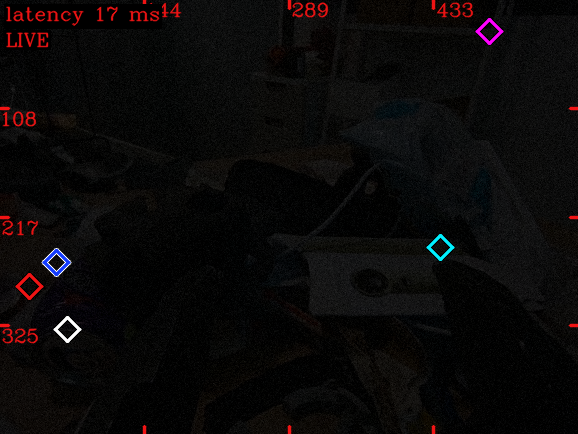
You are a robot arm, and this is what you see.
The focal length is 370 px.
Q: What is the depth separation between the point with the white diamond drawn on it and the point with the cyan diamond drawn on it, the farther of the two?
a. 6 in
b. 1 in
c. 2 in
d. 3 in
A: d
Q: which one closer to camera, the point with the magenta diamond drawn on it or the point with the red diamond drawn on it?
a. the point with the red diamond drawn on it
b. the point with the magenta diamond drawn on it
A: a
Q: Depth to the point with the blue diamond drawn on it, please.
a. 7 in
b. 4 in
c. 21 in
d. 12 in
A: d
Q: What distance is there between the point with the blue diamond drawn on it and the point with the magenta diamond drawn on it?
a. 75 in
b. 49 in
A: b
